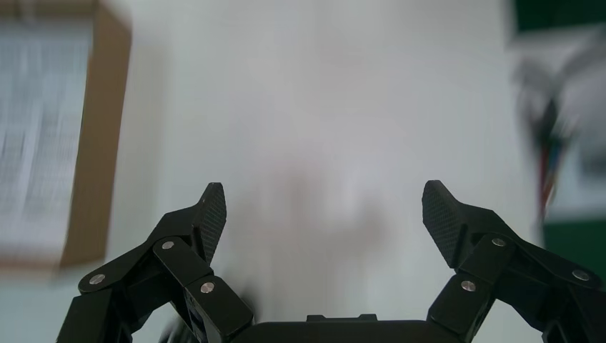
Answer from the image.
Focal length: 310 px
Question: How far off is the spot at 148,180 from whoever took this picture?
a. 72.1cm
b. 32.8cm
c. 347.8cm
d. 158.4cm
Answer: a. 72.1cm

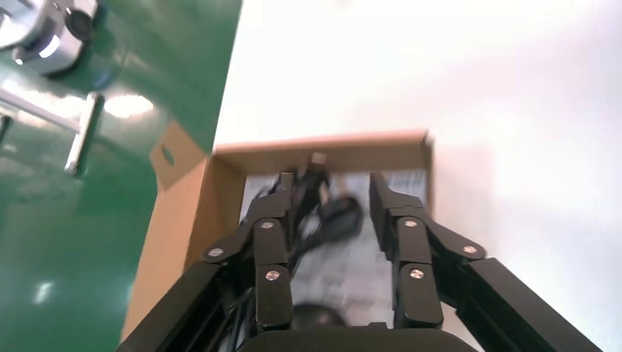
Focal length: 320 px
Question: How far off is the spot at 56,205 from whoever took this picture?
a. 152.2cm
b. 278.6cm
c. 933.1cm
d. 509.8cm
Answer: a. 152.2cm

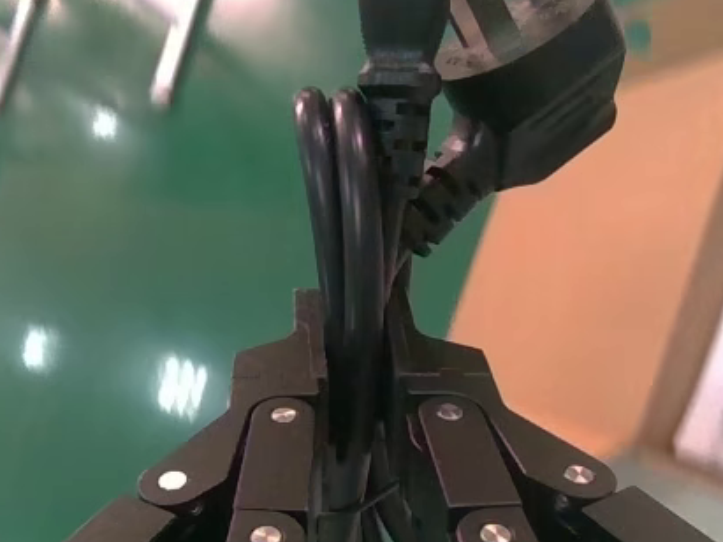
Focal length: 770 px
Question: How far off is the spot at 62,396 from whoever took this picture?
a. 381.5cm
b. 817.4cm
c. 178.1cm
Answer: c. 178.1cm

